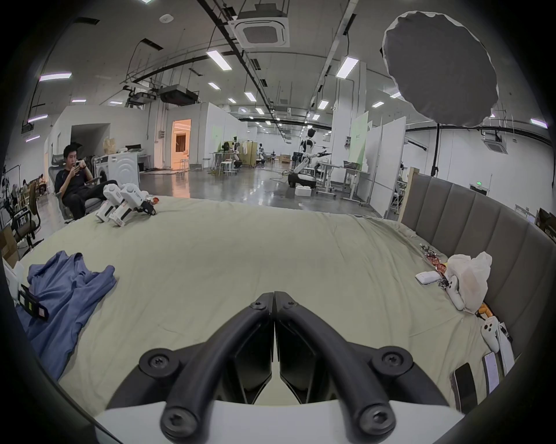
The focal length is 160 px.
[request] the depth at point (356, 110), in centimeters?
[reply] 437.1 centimeters
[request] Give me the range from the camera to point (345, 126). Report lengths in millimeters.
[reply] 4630 millimeters
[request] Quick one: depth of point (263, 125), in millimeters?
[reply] 6193 millimeters
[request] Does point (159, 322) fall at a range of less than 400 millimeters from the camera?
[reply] yep
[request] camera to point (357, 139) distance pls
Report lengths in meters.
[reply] 3.283 meters
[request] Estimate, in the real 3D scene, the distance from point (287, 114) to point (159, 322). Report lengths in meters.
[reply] 7.741 meters
